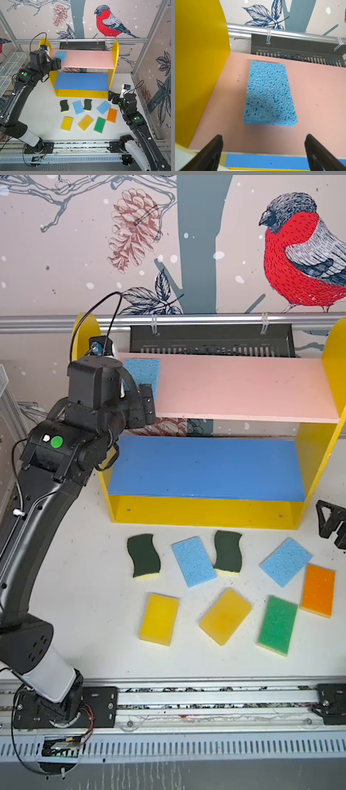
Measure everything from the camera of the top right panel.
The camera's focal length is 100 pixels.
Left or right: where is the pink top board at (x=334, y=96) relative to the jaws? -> Right.
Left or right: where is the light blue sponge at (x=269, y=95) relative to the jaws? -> Right.
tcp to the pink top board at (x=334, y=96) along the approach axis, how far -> ~101 mm.
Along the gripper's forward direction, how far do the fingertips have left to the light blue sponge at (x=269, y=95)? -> ~68 mm.
